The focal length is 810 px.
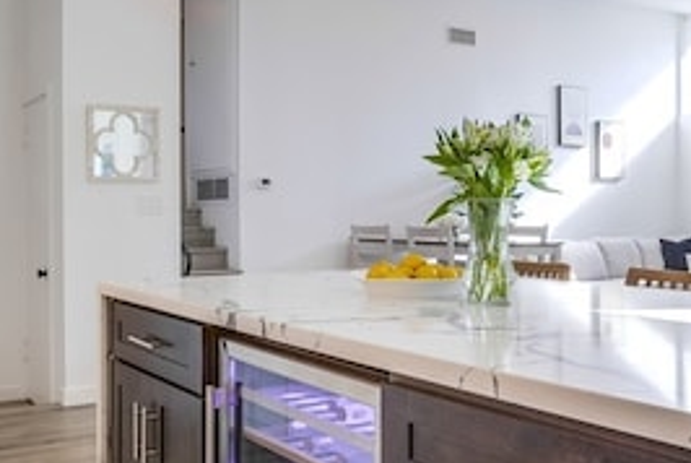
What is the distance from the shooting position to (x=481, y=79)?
312 inches

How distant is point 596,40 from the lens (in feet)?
29.5

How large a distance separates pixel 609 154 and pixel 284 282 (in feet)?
24.1

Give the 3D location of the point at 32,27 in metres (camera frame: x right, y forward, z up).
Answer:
(-1.98, 4.85, 1.29)

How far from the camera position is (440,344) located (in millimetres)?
1400

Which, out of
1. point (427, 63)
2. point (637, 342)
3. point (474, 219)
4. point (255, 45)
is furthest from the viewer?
point (427, 63)

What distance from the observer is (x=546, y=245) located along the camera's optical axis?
6.85 metres

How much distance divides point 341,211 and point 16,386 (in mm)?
3108

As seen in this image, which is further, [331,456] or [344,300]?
[344,300]

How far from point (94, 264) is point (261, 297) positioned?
295cm

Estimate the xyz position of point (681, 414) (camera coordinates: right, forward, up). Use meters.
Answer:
(0.35, 0.96, -0.20)

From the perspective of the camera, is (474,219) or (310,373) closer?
(310,373)

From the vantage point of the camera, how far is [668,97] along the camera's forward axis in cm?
980

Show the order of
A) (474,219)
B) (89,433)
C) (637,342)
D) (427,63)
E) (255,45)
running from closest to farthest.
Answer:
(637,342) → (474,219) → (89,433) → (255,45) → (427,63)

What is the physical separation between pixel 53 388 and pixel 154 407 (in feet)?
9.15

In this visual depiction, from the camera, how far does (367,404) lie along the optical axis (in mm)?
1426

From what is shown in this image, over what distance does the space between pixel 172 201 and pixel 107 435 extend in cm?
276

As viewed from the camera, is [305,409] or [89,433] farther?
[89,433]

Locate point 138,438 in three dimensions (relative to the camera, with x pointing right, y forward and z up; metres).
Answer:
(-0.58, 2.22, -0.58)

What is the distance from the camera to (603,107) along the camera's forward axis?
357 inches

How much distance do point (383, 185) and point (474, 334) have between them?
5.73 meters

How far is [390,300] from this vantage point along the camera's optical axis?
208 centimetres

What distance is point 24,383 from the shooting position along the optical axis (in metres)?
4.89
